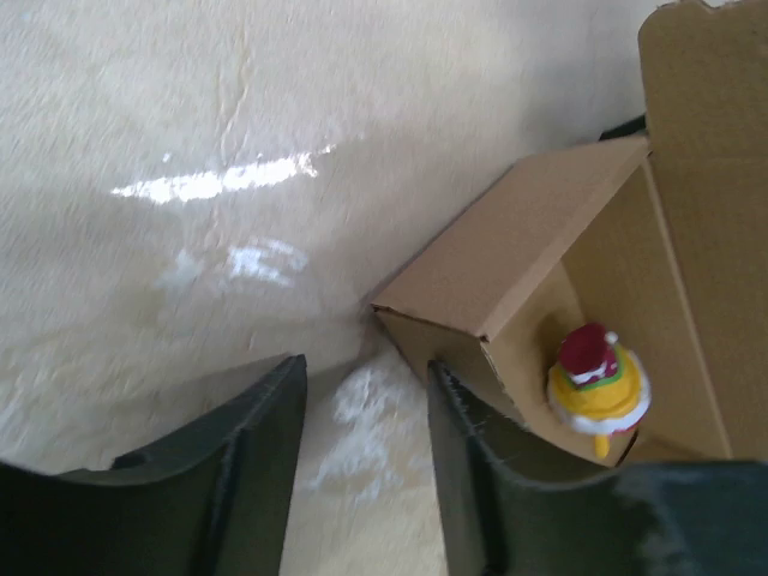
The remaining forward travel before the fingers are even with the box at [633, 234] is 5 centimetres.
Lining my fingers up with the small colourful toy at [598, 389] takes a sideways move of 9 centimetres right.
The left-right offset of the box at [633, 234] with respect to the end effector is 10 centimetres right.
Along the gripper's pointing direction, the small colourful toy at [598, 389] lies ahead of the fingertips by 1 centimetre.
